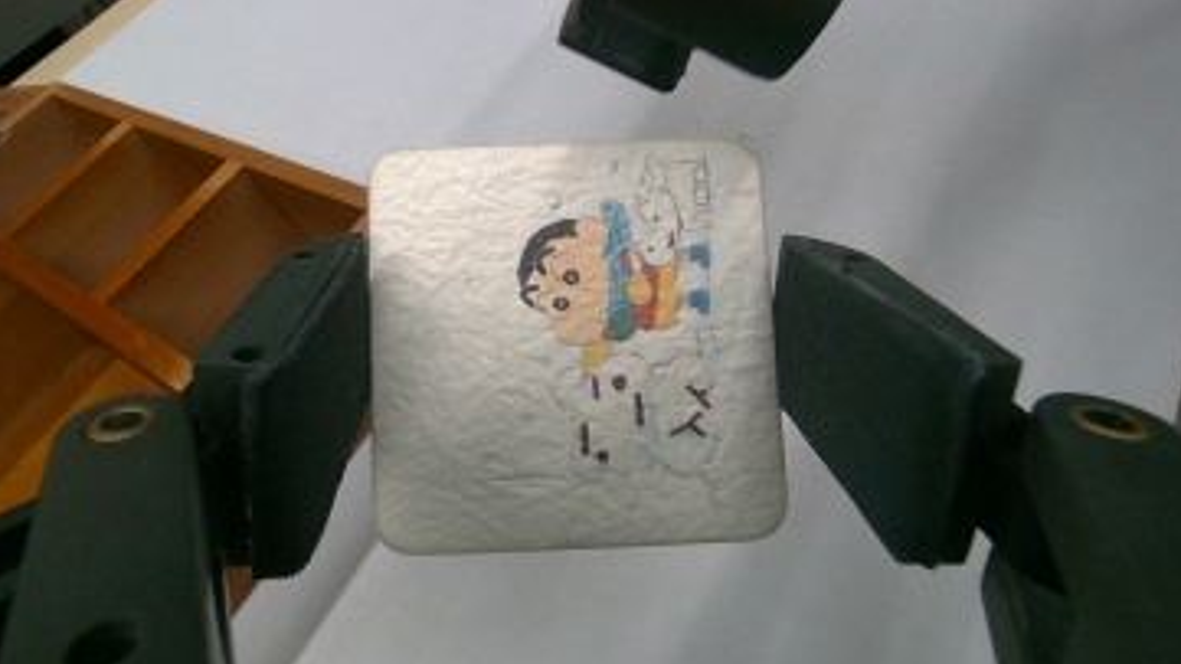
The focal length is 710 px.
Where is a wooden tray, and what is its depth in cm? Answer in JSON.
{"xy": [34, 282], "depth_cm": 20.4}
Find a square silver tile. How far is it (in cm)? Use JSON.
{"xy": [577, 348], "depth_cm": 9.2}
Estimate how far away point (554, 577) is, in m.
0.169
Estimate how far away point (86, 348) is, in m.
0.255
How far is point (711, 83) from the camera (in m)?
0.259
